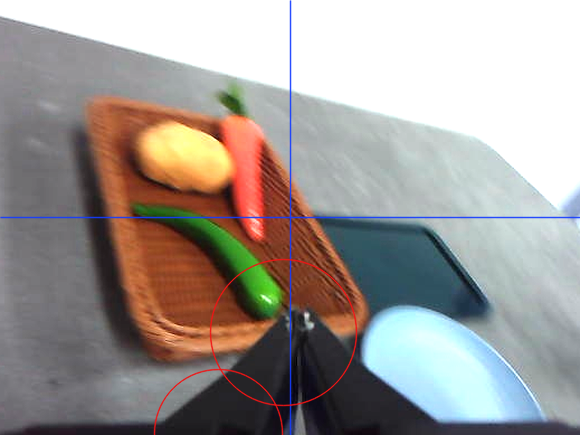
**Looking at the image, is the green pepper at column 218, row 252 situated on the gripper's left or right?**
Left

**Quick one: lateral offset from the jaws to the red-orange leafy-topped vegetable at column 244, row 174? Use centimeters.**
6 cm left

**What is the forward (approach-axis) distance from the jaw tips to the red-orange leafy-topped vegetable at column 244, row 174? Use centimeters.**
About 39 cm

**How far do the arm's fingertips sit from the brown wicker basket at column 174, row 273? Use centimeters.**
About 31 cm

